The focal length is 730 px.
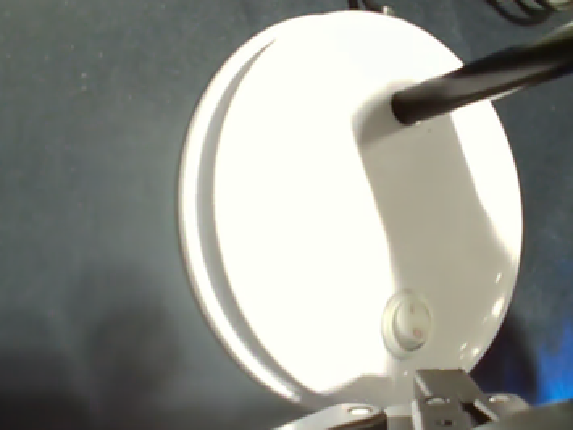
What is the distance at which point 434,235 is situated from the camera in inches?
10.05

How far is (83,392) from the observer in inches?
8.28

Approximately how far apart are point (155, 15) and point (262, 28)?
40 millimetres

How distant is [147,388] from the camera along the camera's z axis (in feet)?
0.725

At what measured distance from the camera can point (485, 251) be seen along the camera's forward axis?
10.69 inches

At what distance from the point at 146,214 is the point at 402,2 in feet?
0.471

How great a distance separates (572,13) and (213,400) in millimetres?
266

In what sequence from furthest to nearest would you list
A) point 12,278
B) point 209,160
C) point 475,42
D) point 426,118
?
point 475,42 → point 426,118 → point 209,160 → point 12,278

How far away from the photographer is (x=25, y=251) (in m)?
0.205

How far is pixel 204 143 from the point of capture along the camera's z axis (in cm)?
23.0

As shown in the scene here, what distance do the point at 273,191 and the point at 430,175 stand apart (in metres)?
0.064

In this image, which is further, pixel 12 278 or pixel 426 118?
pixel 426 118

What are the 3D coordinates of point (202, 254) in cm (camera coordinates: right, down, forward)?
(-2.6, 1.2, 22.7)

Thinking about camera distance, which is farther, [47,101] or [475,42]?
[475,42]

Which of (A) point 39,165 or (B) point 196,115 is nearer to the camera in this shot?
(A) point 39,165

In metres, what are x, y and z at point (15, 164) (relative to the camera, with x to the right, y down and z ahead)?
(-0.075, -0.014, 0.206)

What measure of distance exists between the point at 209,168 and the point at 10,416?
87 mm

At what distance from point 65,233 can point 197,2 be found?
0.088m

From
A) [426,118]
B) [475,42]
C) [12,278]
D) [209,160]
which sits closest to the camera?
[12,278]

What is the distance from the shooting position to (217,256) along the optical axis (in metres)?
0.222

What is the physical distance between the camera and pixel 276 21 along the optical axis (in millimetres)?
260

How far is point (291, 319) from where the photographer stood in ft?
0.735

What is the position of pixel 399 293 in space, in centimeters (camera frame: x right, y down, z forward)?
(3.8, 2.6, 24.3)
